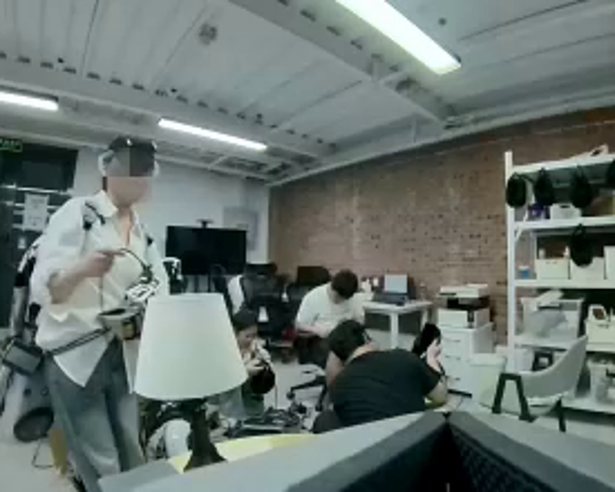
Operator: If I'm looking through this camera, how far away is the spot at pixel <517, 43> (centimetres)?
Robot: About 211.4 cm
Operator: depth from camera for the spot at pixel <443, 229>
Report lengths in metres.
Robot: About 3.418 m
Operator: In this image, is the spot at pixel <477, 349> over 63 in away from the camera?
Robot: Yep
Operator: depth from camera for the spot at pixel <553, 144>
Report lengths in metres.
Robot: About 2.449 m
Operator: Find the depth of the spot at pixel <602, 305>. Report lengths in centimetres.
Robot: About 176.1 cm
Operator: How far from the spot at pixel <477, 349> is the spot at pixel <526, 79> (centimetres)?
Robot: About 264.0 cm
